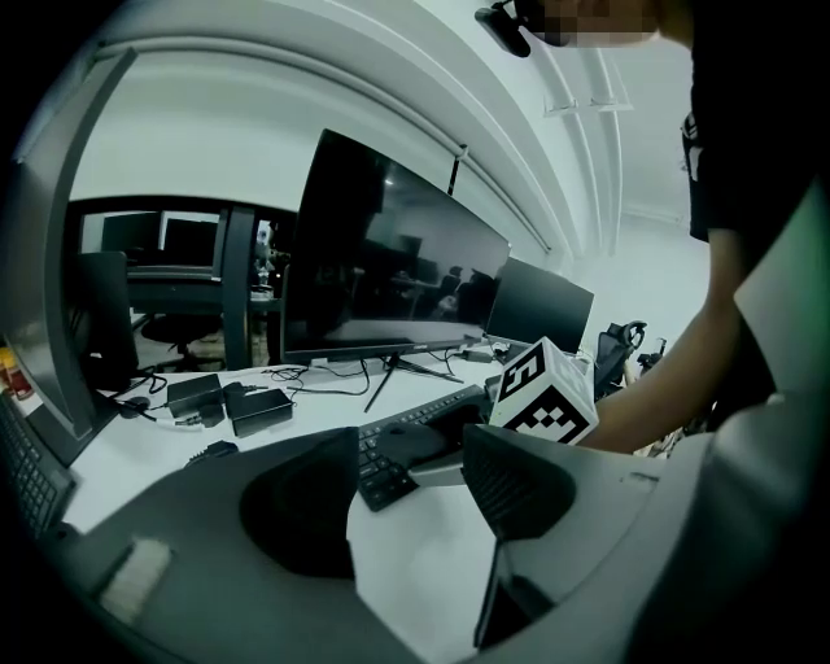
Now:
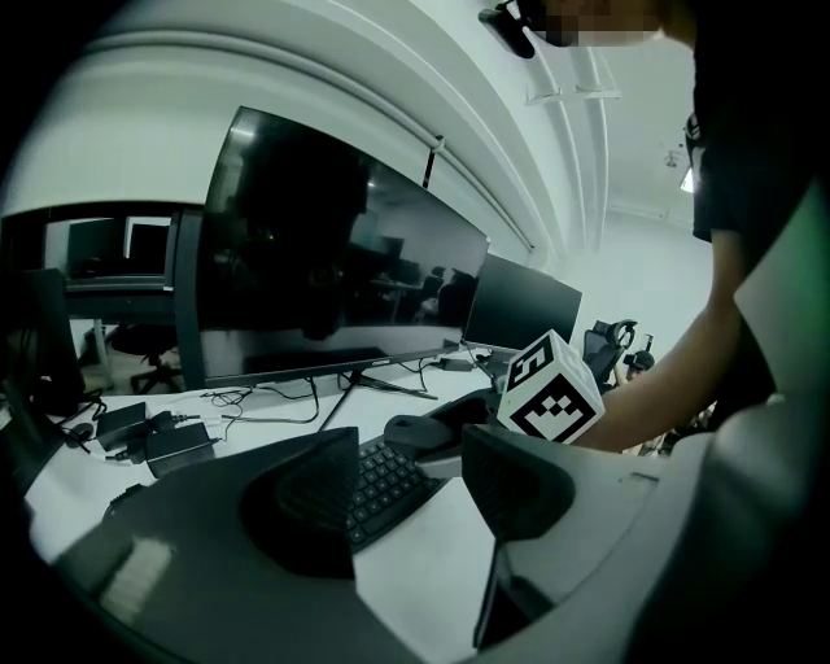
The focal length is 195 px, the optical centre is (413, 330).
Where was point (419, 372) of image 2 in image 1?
[445, 361]
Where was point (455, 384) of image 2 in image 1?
[477, 372]
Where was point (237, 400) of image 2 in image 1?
[294, 376]
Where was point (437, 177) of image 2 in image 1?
[461, 183]
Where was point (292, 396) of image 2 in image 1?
[342, 374]
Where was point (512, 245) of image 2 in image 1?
[530, 247]
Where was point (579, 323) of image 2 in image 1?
[590, 324]
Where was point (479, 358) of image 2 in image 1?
[497, 352]
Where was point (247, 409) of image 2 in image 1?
[306, 382]
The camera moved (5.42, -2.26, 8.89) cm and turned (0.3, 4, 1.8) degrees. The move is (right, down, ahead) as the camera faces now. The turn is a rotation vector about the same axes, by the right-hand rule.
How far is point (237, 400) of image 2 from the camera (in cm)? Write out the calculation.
Same point in image 1: (294, 376)
Lens distortion: too large to triangulate
Depth ~ 30.3 cm
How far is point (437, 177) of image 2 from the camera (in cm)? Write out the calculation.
Same point in image 1: (461, 183)
Lens distortion: too large to triangulate
Depth ~ 84.5 cm
